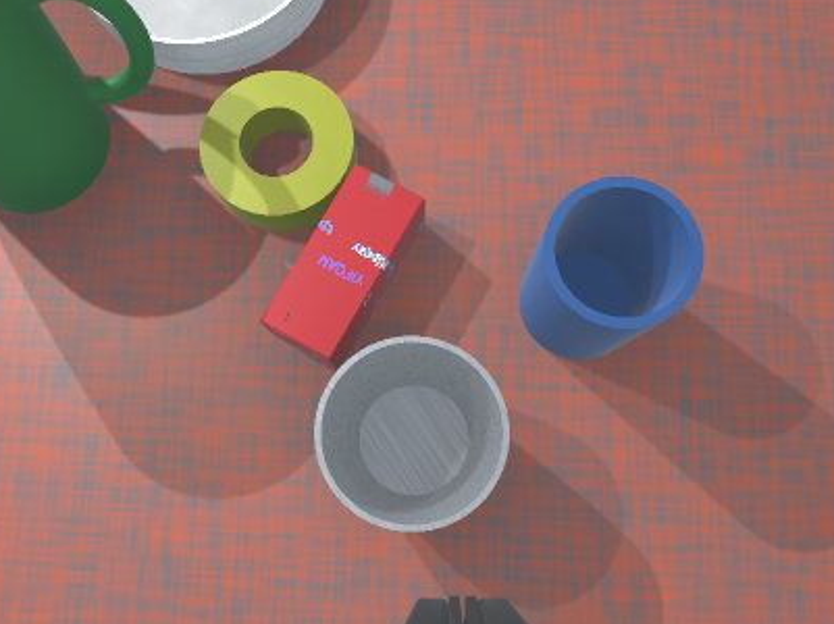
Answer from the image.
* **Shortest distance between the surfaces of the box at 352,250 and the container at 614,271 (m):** 0.049
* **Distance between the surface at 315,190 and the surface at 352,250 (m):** 0.035
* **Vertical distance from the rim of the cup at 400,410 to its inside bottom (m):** 0.051
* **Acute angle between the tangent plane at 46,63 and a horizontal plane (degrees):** 86
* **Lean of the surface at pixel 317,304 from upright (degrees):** 90
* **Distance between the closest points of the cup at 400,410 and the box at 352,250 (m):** 0.013
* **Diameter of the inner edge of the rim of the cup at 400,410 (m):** 0.062
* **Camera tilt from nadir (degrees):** 14
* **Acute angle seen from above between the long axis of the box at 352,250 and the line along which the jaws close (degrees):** 60
